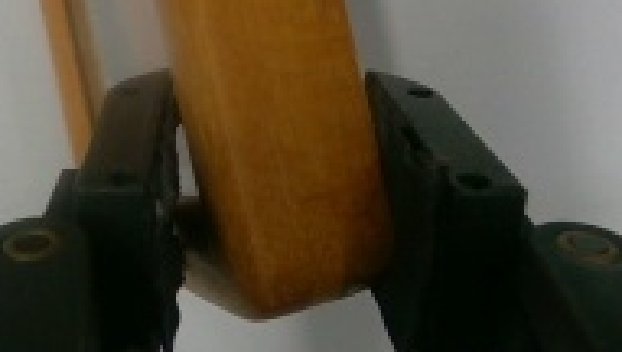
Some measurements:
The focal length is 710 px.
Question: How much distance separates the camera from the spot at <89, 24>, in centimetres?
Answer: 18.4 centimetres.

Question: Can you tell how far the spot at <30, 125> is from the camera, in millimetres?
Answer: 183 millimetres.

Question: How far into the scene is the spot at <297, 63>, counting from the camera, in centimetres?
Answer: 8.9 centimetres.

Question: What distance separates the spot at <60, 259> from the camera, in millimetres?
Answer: 69 millimetres.

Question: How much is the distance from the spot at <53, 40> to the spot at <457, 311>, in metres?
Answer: 0.141 metres.

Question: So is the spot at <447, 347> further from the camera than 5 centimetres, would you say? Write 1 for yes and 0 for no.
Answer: 1

